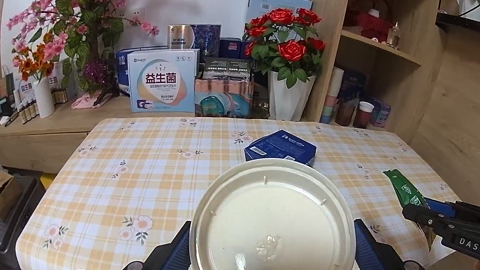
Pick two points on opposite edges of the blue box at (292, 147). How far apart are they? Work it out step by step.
Physical span ≈ 16.6 cm
Endpoints: (250, 144), (316, 149)
Apparent span = √((316 − 250)² + (149 − 144)²) = 66 px
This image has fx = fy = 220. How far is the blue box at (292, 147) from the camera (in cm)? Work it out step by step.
Depth = focal length × physical span / apparent span = 220 × 16.6 / 66 = 55.3 cm
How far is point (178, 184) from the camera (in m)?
0.433
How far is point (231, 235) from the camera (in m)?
0.108
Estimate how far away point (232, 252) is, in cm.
10.4
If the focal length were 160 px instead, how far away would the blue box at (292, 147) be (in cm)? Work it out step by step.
Depth = focal length × physical span / apparent span = 160 × 16.6 / 66 = 40.2 cm
